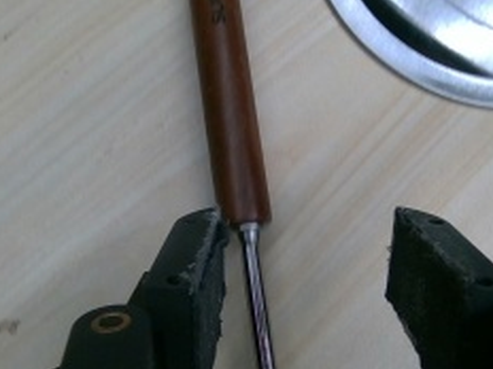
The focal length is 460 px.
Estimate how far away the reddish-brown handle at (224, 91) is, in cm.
16.0
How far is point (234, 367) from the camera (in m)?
0.155
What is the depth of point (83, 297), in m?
0.157
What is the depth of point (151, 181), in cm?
16.4
